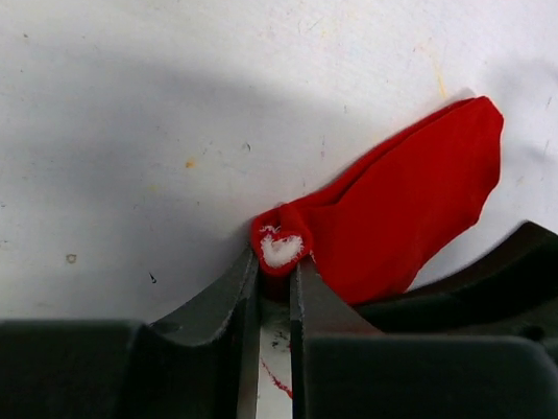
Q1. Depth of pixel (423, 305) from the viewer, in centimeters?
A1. Approx. 17.6cm

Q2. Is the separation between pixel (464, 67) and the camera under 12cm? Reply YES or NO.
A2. NO

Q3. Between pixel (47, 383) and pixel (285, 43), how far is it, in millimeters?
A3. Approx. 131mm

